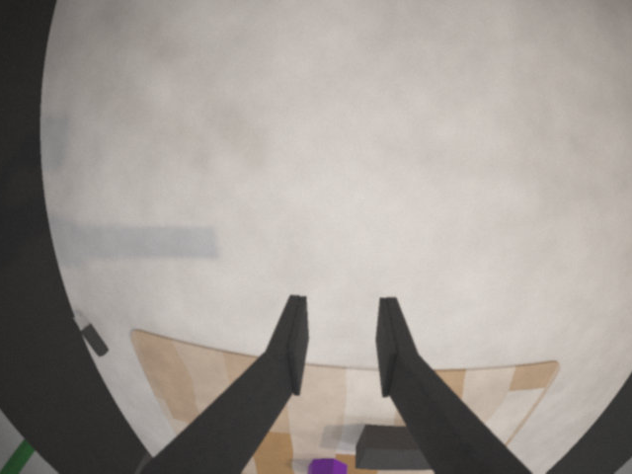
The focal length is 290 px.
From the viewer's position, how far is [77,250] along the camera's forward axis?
20.0 centimetres

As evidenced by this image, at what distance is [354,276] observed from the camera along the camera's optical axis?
172 millimetres

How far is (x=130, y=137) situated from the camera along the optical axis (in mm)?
160

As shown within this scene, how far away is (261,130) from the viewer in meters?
0.150

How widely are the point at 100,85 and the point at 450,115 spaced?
0.234m

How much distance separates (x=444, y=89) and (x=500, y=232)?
3.57 inches

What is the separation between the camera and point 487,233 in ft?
0.500

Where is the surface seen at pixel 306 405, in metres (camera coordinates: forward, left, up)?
(0.215, 0.010, -0.140)

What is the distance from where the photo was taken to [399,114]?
0.454 ft

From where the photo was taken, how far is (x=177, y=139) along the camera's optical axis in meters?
0.158

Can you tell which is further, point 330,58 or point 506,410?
point 506,410

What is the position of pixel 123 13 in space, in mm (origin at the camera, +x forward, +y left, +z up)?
(131, 140, 155)

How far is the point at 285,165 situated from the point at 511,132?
0.130m

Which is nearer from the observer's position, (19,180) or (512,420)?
(512,420)

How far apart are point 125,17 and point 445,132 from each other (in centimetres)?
22.7

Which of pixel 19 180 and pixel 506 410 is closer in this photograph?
pixel 506 410

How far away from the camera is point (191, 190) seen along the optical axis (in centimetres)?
16.7
